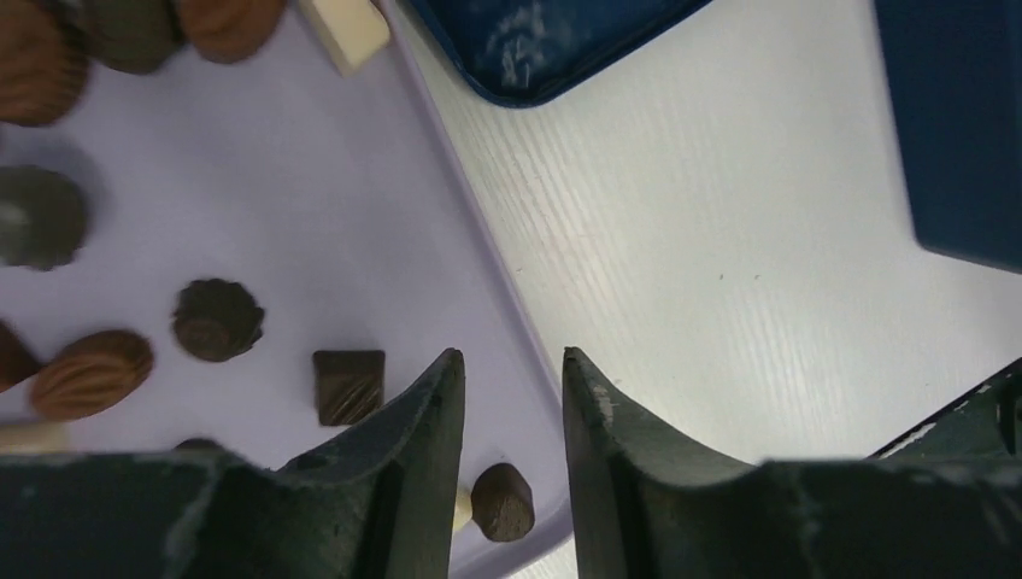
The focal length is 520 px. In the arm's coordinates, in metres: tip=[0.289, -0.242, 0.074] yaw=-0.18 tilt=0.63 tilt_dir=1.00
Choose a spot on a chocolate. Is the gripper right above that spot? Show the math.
Chocolate: at (217, 320)
Where the gripper would land: (469, 289)
Error right in the picture ≈ -0.089 m
Error up in the picture ≈ 0.001 m
Picture right, in the arm's axes = (cos(yaw), sin(yaw)) = (cos(-0.18), sin(-0.18)) = (0.984, -0.179)
Picture up, in the arm's axes = (-sin(yaw), cos(yaw)) = (0.179, 0.984)
Move = error right × picture right + error up × picture up = -0.089 × (0.984, -0.179) + 0.001 × (0.179, 0.984) = (-0.087, 0.017) m
Target = tip + move = (0.289, -0.242) + (-0.087, 0.017) = (0.202, -0.225) m
Distance to move = √((-0.087)² + 0.017²) = 0.089 m
Lined up (within 0.02 m)? 0.089 ≥ 0.02, so no
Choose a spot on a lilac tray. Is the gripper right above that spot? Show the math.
Lilac tray: at (362, 217)
Where the gripper would land: (469, 289)
Error right in the picture ≈ -0.039 m
Error up in the picture ≈ 0.031 m
Picture right, in the arm's axes = (cos(yaw), sin(yaw)) = (cos(-0.18), sin(-0.18)) = (0.984, -0.179)
Picture up, in the arm's axes = (-sin(yaw), cos(yaw)) = (0.179, 0.984)
Move = error right × picture right + error up × picture up = -0.039 × (0.984, -0.179) + 0.031 × (0.179, 0.984) = (-0.033, 0.037) m
Target = tip + move = (0.289, -0.242) + (-0.033, 0.037) = (0.256, -0.205) m
Distance to move = √((-0.033)² + 0.037²) = 0.050 m
Lined up (within 0.02 m)? 0.050 ≥ 0.02, so no
